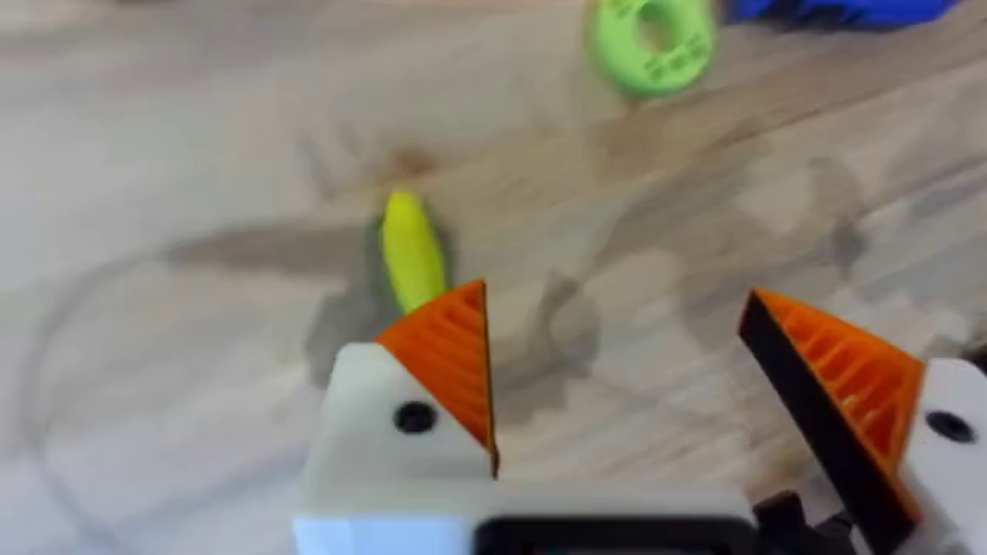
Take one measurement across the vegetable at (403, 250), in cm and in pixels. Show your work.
Actual size ~ 3.4 cm
Opposite edges: (383, 256), (438, 240)
Size in pixels = sqrt((438 - 383)**2 + (256 - 240)**2) = 57 px
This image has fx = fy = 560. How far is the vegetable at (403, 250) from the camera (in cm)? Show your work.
Depth = focal length * actual size / size in pixels = 560 * 3.4 / 57 = 33.4 cm
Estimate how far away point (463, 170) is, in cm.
36.9
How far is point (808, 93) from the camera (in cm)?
45.6
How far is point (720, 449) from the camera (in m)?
0.424
